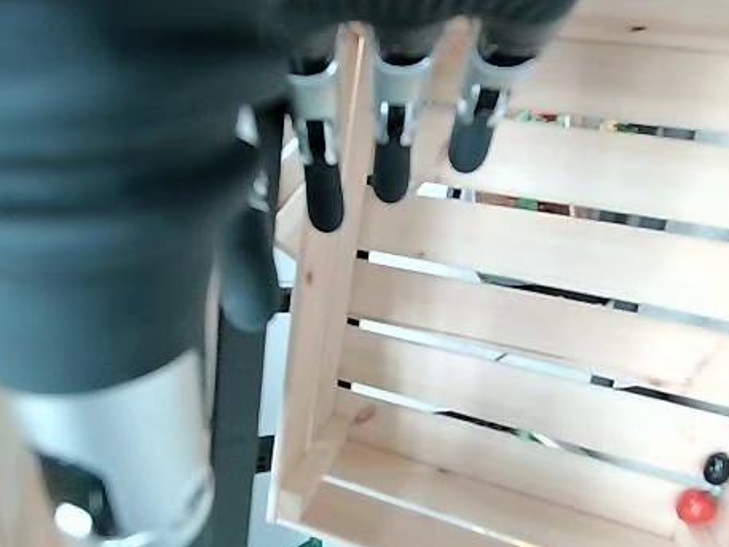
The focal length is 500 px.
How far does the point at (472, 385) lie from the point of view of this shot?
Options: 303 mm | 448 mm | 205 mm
448 mm
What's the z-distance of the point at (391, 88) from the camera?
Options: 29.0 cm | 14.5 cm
14.5 cm
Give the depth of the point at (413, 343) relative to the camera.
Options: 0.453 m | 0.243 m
0.453 m
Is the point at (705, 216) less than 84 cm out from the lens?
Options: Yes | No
Yes
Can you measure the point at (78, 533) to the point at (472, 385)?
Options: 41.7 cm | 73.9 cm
41.7 cm
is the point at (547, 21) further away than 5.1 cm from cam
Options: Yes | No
Yes
